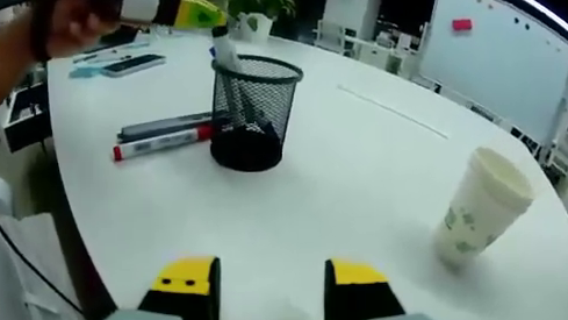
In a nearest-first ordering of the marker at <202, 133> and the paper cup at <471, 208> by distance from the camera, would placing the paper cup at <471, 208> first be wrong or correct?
Correct.

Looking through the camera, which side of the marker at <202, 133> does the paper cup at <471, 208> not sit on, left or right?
Left.

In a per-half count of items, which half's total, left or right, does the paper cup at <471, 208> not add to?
Left.

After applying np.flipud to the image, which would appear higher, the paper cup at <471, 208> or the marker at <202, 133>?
The paper cup.

